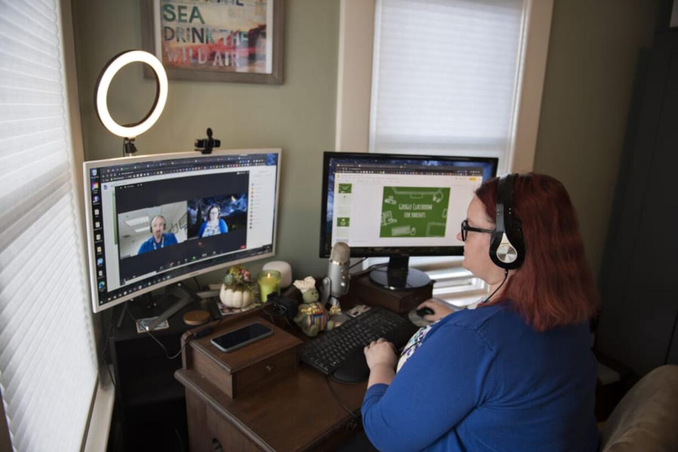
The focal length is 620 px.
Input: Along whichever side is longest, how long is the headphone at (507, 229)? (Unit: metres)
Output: 0.19 m
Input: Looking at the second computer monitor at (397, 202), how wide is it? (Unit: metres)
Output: 0.57 m
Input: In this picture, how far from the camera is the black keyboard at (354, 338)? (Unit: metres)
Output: 1.68 m
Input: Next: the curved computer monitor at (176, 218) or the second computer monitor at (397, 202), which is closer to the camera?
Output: The curved computer monitor
